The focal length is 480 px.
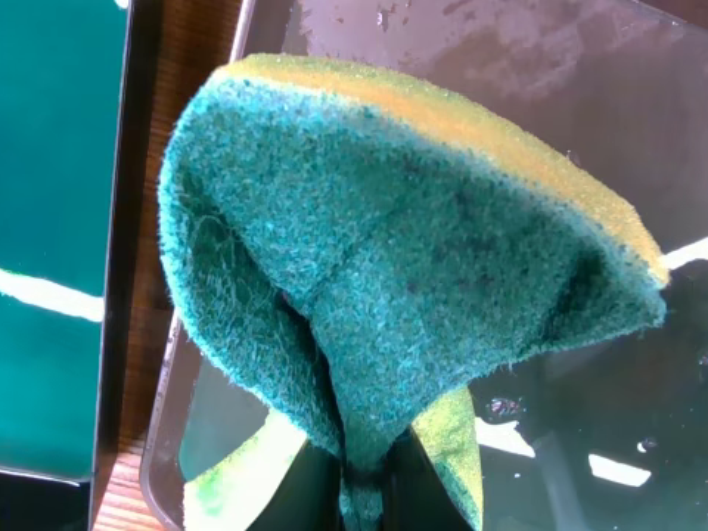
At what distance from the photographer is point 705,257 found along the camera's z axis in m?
0.194

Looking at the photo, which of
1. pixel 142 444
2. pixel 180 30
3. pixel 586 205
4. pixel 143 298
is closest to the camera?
pixel 586 205

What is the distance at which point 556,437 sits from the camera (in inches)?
8.97

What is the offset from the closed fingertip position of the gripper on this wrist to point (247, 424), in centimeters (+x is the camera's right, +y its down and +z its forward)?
(-5.1, 4.0, 12.8)

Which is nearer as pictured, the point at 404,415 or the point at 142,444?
the point at 404,415

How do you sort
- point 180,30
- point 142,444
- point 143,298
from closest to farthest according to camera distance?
point 180,30 < point 143,298 < point 142,444

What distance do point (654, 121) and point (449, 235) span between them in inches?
6.21

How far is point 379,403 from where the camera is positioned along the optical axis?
0.238ft

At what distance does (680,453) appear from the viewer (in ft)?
0.762

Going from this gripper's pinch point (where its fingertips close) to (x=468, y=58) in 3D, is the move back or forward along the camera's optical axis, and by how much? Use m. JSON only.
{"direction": "forward", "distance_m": 0.071}

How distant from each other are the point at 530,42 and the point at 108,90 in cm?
14.8

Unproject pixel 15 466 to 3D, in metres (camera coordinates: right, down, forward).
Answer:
(-0.160, 0.096, 0.228)

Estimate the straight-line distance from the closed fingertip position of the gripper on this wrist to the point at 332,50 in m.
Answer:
0.129

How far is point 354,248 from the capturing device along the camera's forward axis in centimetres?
6.5

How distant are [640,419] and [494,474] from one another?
0.075m

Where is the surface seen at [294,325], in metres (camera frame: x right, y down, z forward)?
(-0.009, 0.009, 0.074)

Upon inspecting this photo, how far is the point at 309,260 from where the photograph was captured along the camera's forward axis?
0.222ft

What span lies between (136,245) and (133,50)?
72 millimetres

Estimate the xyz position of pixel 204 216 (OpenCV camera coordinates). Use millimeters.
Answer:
(-20, -7, 65)

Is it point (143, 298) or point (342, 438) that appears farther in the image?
point (143, 298)

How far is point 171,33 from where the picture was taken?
163 millimetres

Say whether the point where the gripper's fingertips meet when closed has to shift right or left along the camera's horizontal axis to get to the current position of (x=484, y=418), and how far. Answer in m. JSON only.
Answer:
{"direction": "right", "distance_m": 0.060}

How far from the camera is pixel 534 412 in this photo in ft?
0.729

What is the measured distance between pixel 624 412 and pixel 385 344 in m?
0.206

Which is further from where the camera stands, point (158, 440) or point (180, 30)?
point (158, 440)

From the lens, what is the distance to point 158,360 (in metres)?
0.209

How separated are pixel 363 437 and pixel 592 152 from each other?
153mm
